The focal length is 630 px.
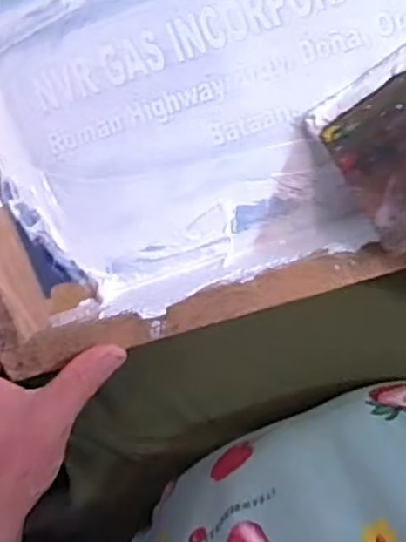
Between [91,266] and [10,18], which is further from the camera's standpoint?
[91,266]

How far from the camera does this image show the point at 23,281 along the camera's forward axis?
1.569ft

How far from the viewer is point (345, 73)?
383 mm

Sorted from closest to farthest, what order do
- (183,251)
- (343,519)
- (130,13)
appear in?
1. (343,519)
2. (130,13)
3. (183,251)

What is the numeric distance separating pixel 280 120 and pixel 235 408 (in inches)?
8.49

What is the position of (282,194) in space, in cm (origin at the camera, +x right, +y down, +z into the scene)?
(5.4, -5.2, 42.0)

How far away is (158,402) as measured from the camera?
1.623 ft

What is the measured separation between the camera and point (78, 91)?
420mm

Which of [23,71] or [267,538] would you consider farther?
[23,71]

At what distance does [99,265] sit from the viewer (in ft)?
1.531

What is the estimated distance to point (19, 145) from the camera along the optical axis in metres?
0.441

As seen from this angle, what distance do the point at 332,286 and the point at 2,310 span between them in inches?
8.72

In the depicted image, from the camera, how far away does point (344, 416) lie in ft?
1.349

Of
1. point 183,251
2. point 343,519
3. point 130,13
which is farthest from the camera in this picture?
point 183,251

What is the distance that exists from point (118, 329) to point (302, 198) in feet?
0.491

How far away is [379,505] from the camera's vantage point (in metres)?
0.348

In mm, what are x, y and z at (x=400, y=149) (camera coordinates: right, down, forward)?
(111, -68, 340)

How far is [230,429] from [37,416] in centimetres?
14.5

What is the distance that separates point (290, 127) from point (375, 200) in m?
0.091

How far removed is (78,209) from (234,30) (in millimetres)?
168

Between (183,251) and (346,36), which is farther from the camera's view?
(183,251)

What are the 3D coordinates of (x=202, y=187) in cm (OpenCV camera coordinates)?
(0.0, -5.8, 43.0)

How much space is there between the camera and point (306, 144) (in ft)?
1.327
